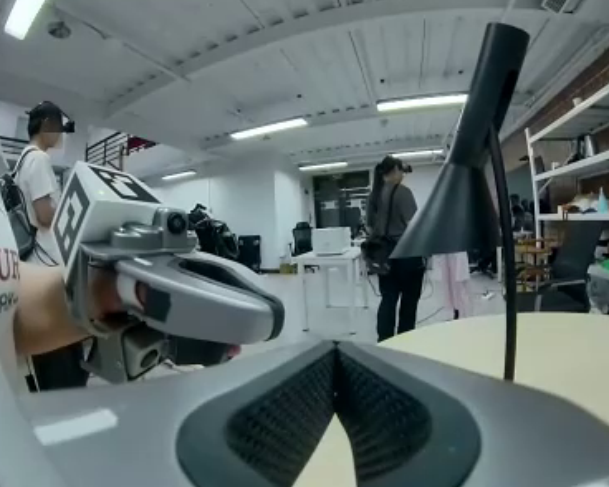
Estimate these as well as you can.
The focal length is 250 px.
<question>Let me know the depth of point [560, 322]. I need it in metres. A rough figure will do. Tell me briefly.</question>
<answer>0.5 meters or so.</answer>
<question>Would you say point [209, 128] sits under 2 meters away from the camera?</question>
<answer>No.</answer>
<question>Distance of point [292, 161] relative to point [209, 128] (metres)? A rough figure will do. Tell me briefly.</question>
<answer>Approximately 1.8 meters.</answer>
